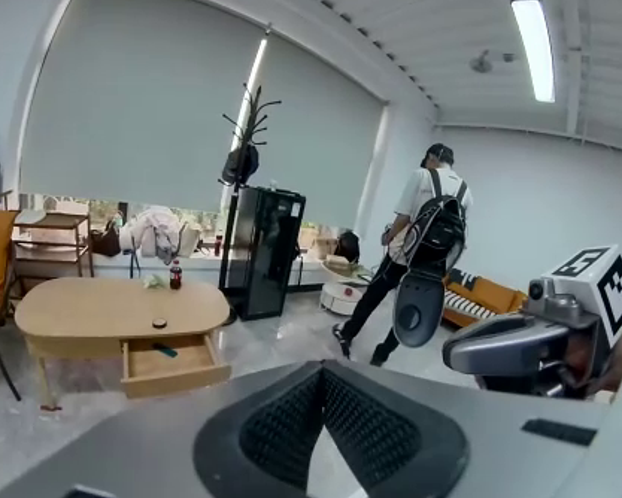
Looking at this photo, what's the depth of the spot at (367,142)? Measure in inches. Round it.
Approximately 102 inches
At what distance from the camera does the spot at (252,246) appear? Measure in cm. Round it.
Approximately 159 centimeters
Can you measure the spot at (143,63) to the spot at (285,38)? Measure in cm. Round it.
Approximately 126 centimeters
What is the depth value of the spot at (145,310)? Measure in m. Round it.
Approximately 0.86 meters
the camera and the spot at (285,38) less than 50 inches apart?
No
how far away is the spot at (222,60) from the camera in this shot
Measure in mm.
Approximately 1489 millimeters
